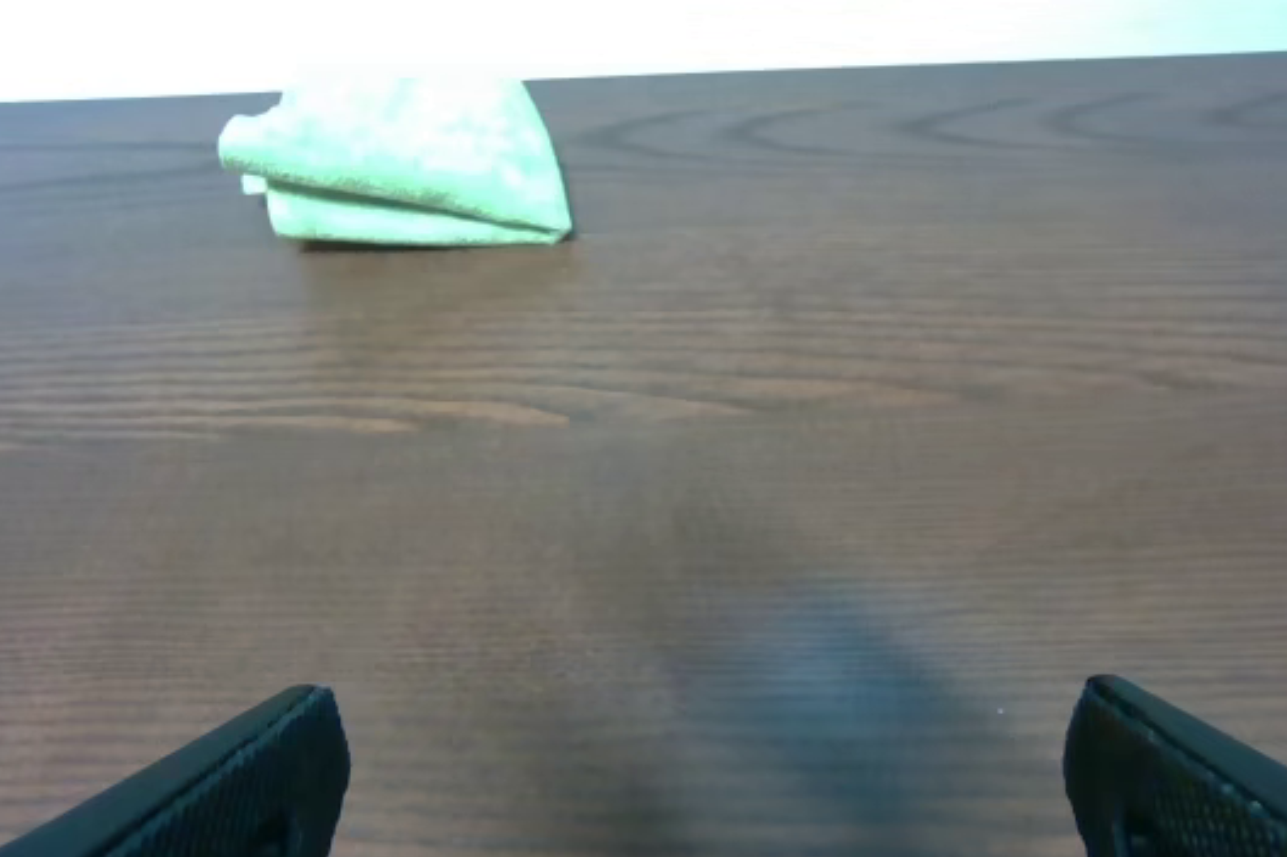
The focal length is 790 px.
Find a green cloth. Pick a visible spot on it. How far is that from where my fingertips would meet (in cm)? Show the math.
Where the fingertips would meet: pixel (684, 720), depth: about 9.5 cm
Green cloth: pixel (407, 161), depth: about 37.8 cm
Ahead = object depth - fingertip depth = 37.8 - 9.5 = 28.3 cm
Right of the fingertips: about -13.6 cm
Down from the fingertips: about -16.7 cm
Distance = sqrt(ahead^2 + right^2 + down^2) = sqrt(28.3^2 + (-13.6)^2 + (-16.7)^2) = 35.6 cm
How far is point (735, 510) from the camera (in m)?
0.29
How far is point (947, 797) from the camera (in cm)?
21.6
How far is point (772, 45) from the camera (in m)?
0.57
